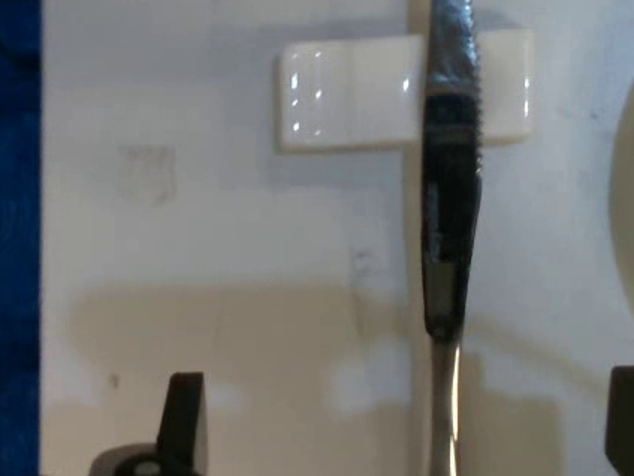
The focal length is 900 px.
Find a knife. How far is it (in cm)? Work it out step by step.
Pixel: (452, 93)
Edges: (422, 232), (474, 232)
Size in pixels = 474 − 422 = 52 px
Actual size ≈ 1.5 cm
Distance = focal length × actual size ÷ size in pixels = 900 × 1.5 ÷ 52 = 26.0 cm
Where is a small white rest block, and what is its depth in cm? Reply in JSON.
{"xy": [352, 93], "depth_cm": 27.0}
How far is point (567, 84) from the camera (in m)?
0.273
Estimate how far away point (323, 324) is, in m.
0.289
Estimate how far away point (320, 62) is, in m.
0.271
